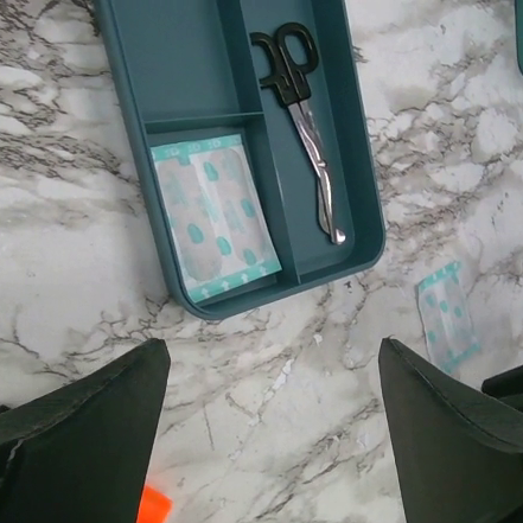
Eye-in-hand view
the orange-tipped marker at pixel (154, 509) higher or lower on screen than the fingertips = lower
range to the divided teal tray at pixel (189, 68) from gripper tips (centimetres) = 20
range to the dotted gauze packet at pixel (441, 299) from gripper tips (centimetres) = 29
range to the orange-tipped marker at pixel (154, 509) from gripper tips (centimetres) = 16
